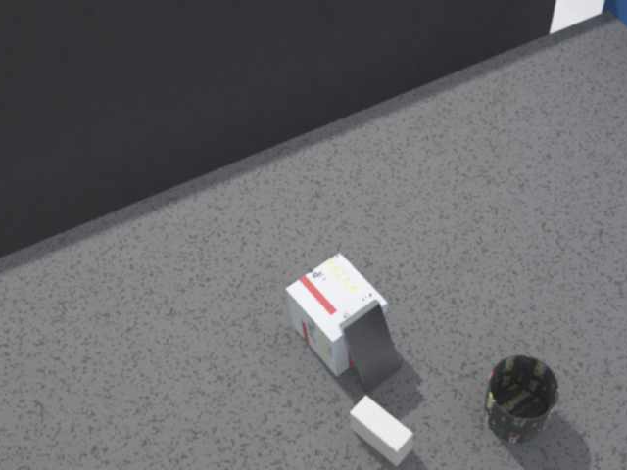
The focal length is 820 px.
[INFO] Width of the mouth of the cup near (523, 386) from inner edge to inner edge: 61 mm
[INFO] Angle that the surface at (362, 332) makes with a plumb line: 20°
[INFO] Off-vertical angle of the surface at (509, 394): 90°
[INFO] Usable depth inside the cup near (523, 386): 58 mm
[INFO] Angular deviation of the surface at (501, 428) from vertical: 2°
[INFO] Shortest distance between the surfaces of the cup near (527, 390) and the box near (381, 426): 74 mm
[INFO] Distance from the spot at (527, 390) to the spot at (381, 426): 156 mm
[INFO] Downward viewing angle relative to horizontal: 55°
